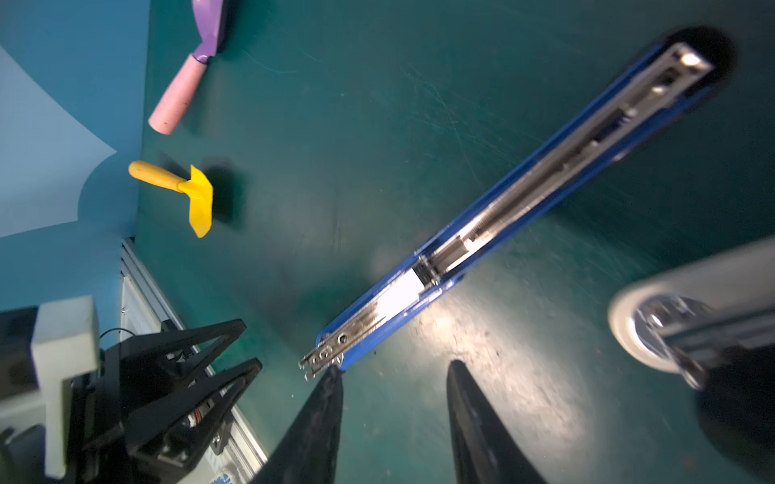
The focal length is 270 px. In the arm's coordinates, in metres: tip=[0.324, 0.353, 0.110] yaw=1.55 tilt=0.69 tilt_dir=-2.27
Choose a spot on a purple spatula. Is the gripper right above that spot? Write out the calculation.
Purple spatula: at (165, 116)
Going straight down, the gripper lands at: (465, 297)
Gap right in the image ≈ -0.355 m
Gap up in the image ≈ 0.155 m
Image right, in the arm's axes = (cos(yaw), sin(yaw)) = (cos(1.55), sin(1.55)) = (0.021, 1.000)
Image up, in the arm's axes = (-sin(yaw), cos(yaw)) = (-1.000, 0.021)
Move = gap right × image right + gap up × image up = -0.355 × (0.021, 1.000) + 0.155 × (-1.000, 0.021) = (-0.162, -0.352) m
Goal = tip + move = (0.324, 0.353) + (-0.162, -0.352) = (0.162, 0.001) m
Distance to move = √((-0.162)² + (-0.352)²) = 0.387 m
Lined up (within 0.02 m)? 0.387 ≥ 0.02, so no
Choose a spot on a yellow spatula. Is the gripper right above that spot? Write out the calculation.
Yellow spatula: at (149, 174)
Going straight down, the gripper lands at: (465, 297)
Gap right in the image ≈ -0.423 m
Gap up in the image ≈ 0.095 m
Image right, in the arm's axes = (cos(yaw), sin(yaw)) = (cos(1.55), sin(1.55)) = (0.021, 1.000)
Image up, in the arm's axes = (-sin(yaw), cos(yaw)) = (-1.000, 0.021)
Move = gap right × image right + gap up × image up = -0.423 × (0.021, 1.000) + 0.095 × (-1.000, 0.021) = (-0.104, -0.421) m
Goal = tip + move = (0.324, 0.353) + (-0.104, -0.421) = (0.220, -0.068) m
Distance to move = √((-0.104)² + (-0.421)²) = 0.434 m
Lined up (within 0.02 m)? 0.434 ≥ 0.02, so no
